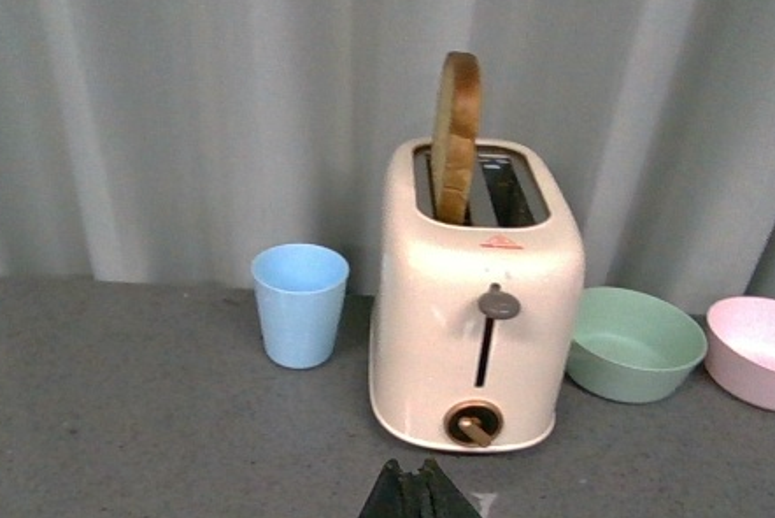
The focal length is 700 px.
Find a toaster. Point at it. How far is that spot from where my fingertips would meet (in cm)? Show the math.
Where the fingertips would meet: pixel (399, 486), depth: about 10.2 cm
Toaster: pixel (476, 301), depth: about 42.7 cm
Ahead = object depth - fingertip depth = 42.7 - 10.2 = 32.5 cm
Right of the fingertips: about 7.5 cm
Down from the fingertips: about -4.4 cm
Total distance = sqrt(ahead^2 + right^2 + down^2) = sqrt(32.5^2 + 7.5^2 + (-4.4)^2) = 33.6 cm
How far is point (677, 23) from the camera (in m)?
0.534
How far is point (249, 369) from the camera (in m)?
0.597
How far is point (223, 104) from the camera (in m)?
0.599
